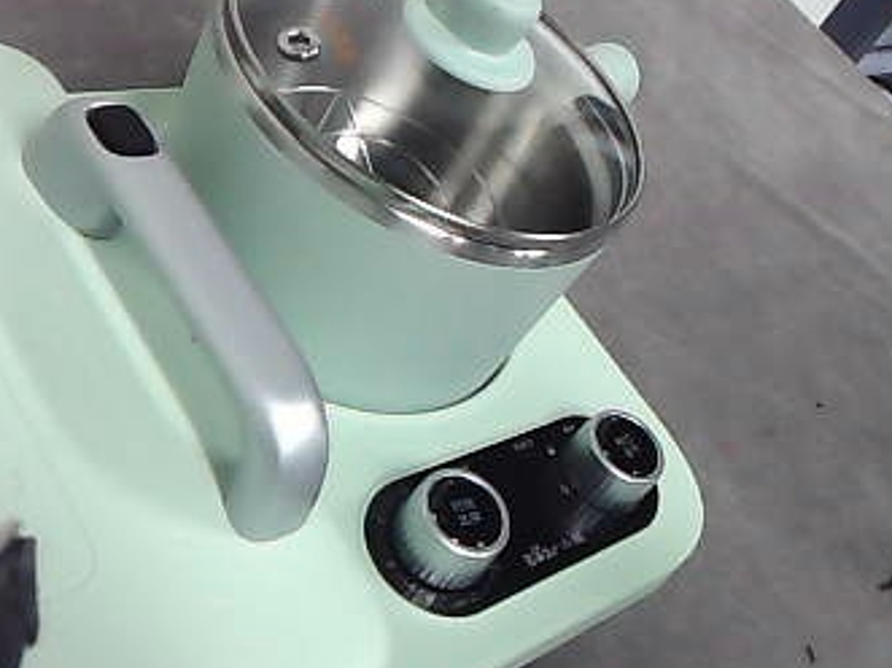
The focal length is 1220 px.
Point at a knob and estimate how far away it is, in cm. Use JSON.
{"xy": [454, 523], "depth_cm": 39.1}
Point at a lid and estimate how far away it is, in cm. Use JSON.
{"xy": [405, 65], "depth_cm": 41.1}
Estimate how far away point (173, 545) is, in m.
0.316
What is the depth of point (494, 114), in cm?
42.1
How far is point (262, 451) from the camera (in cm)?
31.6
